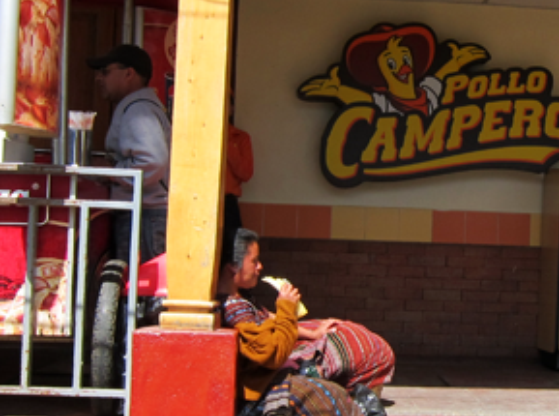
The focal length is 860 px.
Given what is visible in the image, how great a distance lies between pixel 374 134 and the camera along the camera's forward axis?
7.16 metres

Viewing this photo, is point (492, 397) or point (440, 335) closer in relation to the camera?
point (492, 397)

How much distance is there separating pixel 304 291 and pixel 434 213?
1.27 meters

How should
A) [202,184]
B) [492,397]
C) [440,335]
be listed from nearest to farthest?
[202,184], [492,397], [440,335]

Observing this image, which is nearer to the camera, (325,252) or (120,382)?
(120,382)

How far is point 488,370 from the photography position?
6357 millimetres

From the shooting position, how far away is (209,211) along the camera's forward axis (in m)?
3.77

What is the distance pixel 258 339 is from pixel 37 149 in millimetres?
1676

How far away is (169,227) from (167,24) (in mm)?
2095

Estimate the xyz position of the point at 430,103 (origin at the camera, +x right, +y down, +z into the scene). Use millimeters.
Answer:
(1261, -866, 7198)

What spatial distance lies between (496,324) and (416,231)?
104 cm

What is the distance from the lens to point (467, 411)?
14.3 ft

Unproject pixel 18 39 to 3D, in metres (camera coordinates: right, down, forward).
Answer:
(-1.04, -0.67, 3.68)

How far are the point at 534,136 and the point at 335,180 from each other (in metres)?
1.72

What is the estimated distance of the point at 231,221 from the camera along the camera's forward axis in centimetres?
561

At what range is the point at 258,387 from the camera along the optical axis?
397 cm

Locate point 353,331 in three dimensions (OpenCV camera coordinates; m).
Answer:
(0.39, 0.66, 4.52)

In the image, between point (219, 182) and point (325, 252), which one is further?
point (325, 252)

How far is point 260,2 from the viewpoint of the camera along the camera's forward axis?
7352 millimetres

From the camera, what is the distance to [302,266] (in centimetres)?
722

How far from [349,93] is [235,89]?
0.95m

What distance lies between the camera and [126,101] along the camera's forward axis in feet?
15.0

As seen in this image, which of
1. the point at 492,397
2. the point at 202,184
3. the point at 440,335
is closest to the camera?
the point at 202,184
